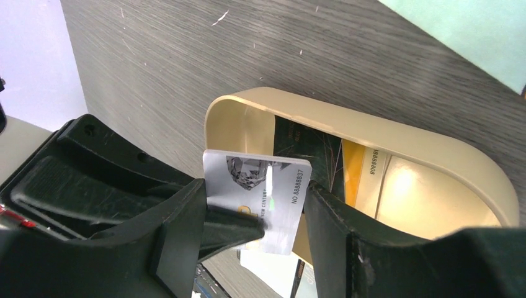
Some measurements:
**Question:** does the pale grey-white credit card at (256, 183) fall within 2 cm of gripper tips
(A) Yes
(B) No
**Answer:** A

